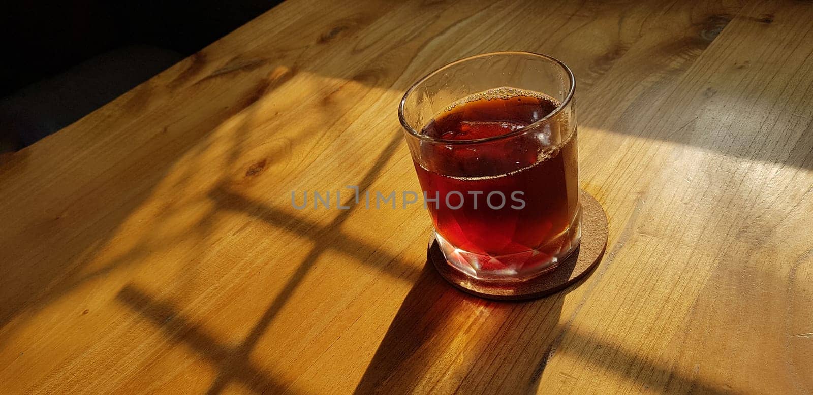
how long is the thing, the glass rim at pixel column 490, row 138 8.3 cm
How wide is the clear glass tumbler at pixel column 498, row 162, so I know how far to open the claw? 7.7 cm
how long is the glass base at pixel column 513, row 260 actually, not in the image 6.3 cm
